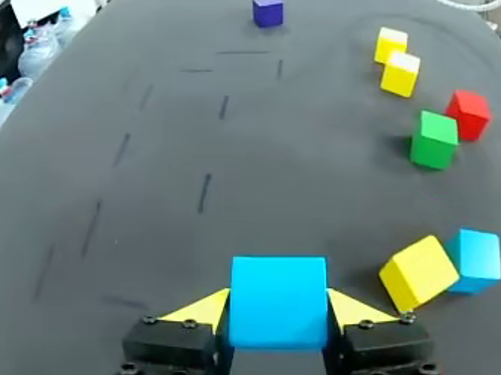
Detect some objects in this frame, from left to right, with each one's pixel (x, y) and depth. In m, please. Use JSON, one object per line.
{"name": "plastic water bottle", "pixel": [41, 45], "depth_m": 1.174}
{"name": "plastic water bottle", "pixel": [65, 26], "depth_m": 1.276}
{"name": "yellow cube", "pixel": [389, 41], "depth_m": 0.291}
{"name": "yellow cube", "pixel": [401, 70], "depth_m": 0.263}
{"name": "yellow cube", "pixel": [422, 271], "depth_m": 0.150}
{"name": "green cube", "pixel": [435, 139], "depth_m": 0.207}
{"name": "red cube", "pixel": [470, 109], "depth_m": 0.226}

